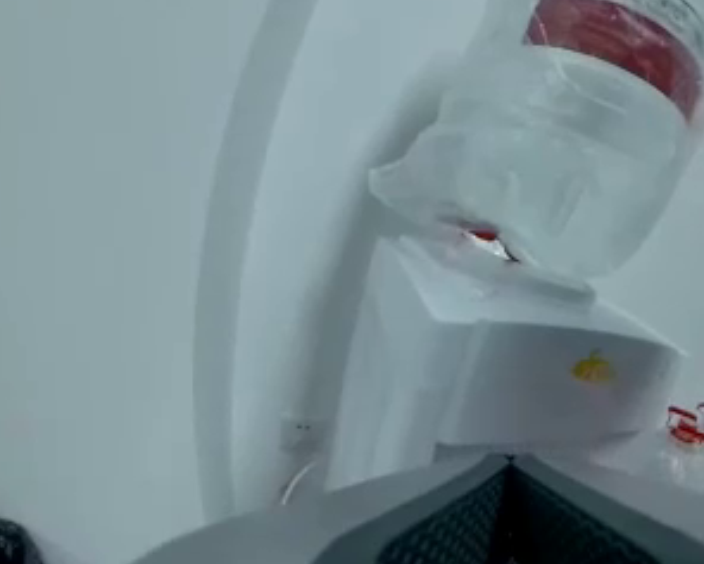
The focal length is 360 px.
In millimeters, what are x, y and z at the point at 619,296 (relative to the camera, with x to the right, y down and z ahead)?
(658, 39, 725)

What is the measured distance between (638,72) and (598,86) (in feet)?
0.154

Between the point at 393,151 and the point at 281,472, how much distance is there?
2.343 ft

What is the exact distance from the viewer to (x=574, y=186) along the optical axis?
0.868 ft

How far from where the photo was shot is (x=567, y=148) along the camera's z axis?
254 mm

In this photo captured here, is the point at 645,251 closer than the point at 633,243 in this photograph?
No

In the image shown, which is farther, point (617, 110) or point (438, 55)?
point (438, 55)

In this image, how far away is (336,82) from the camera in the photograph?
1.928 ft

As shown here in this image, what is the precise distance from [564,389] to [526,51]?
28.9 centimetres

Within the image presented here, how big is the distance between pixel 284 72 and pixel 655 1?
0.508m

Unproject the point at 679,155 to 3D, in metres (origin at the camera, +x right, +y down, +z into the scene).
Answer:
(0.321, -0.138, 0.251)

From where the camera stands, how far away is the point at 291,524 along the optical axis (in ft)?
0.250

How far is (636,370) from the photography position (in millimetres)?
228

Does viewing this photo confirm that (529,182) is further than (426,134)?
No

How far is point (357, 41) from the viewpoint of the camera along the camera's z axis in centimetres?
56.7

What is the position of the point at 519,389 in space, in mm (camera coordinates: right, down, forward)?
(109, 75, 219)

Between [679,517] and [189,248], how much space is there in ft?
1.358

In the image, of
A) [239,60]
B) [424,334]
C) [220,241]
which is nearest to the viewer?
[424,334]

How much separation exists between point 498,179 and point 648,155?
0.513 ft

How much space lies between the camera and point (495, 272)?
30.0cm

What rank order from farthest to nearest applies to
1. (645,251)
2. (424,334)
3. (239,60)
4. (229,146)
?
(645,251), (229,146), (239,60), (424,334)

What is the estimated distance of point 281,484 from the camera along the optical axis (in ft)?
2.642

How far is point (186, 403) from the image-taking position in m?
0.433
